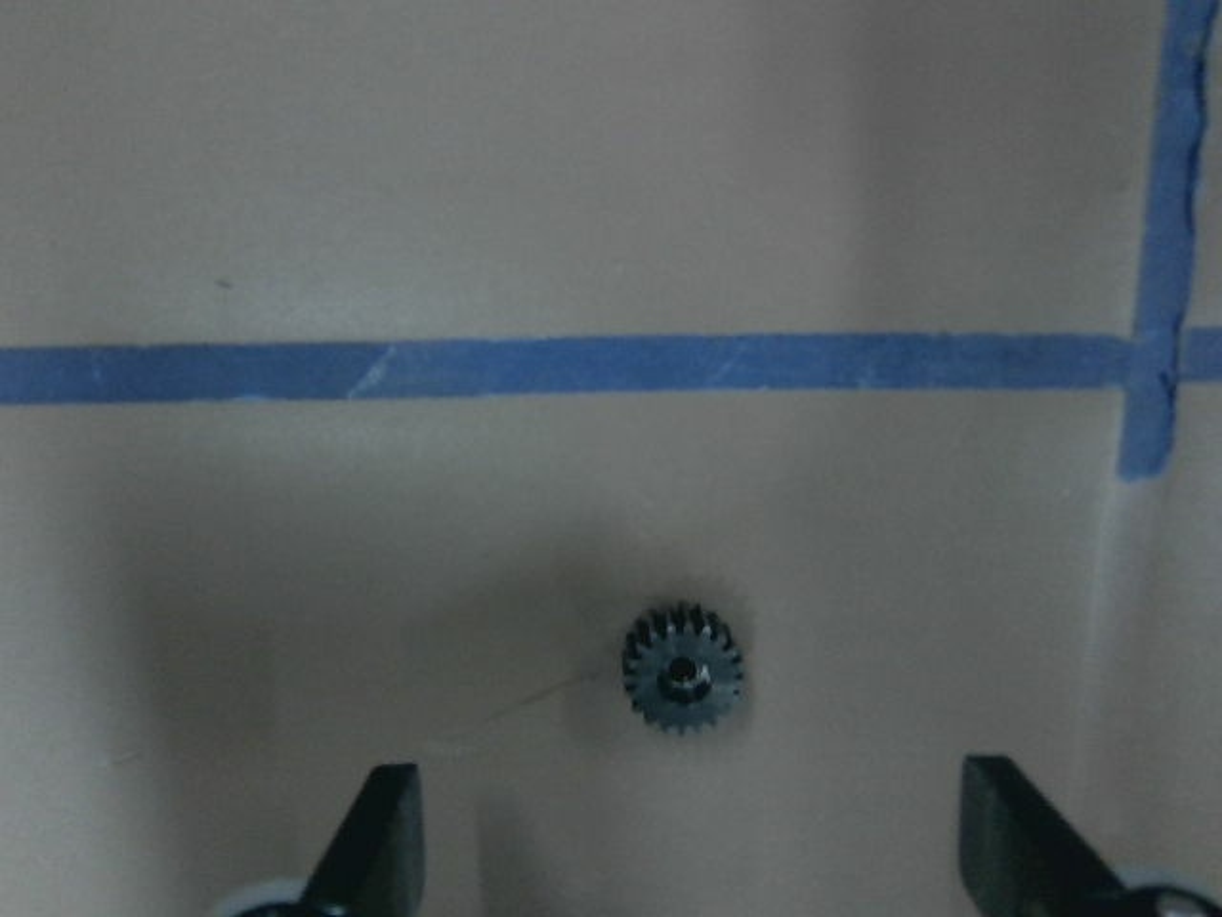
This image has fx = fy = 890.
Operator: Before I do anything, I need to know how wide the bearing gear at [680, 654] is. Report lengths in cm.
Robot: Around 2.2 cm.
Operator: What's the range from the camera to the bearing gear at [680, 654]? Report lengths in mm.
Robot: Around 163 mm.
